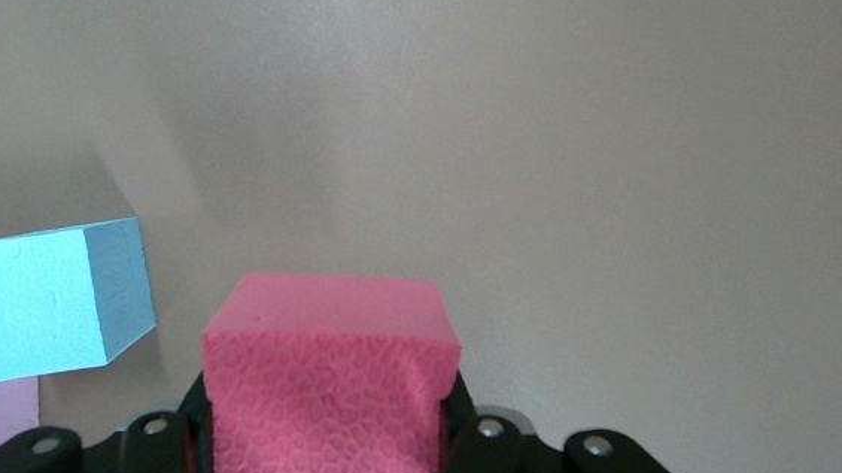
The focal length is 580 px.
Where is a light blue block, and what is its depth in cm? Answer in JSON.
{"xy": [52, 302], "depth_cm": 24.5}
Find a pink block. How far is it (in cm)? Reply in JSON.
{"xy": [333, 369], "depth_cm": 12.8}
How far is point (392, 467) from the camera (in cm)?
13.2
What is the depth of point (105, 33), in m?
0.30
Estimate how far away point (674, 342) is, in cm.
31.2
